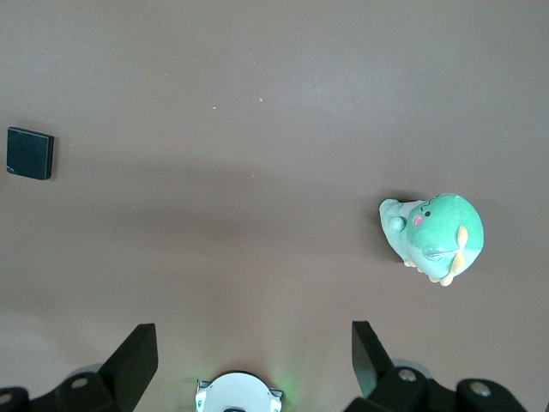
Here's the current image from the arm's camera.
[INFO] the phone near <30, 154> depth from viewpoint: 0.589 m
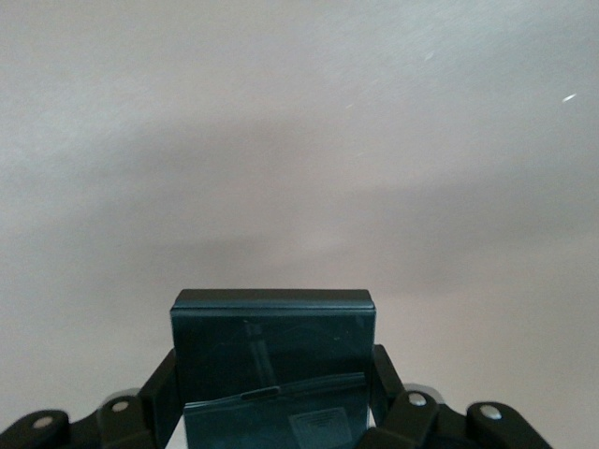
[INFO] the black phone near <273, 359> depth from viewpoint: 0.126 m
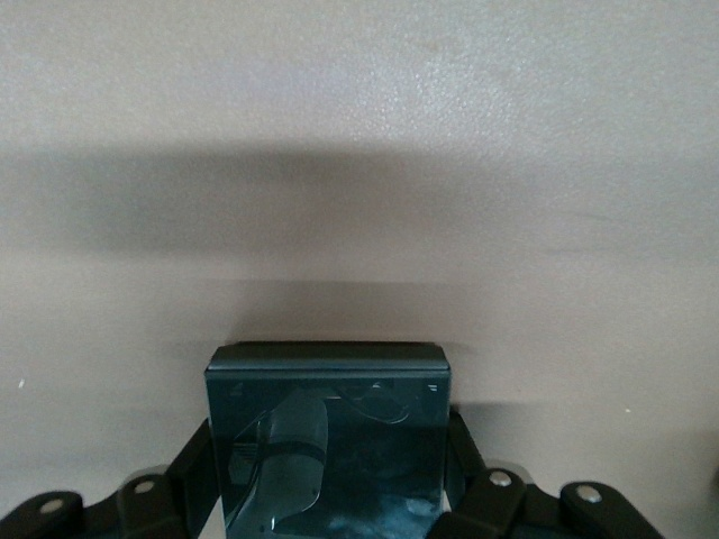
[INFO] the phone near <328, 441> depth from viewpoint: 0.127 m
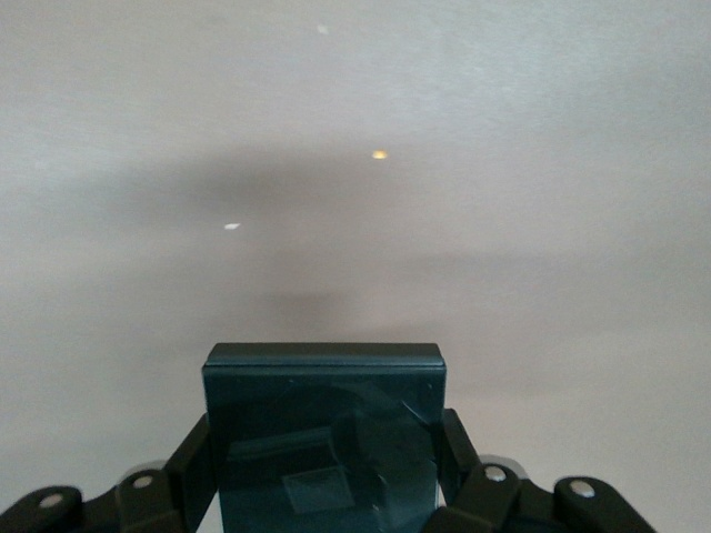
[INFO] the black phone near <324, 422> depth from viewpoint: 0.125 m
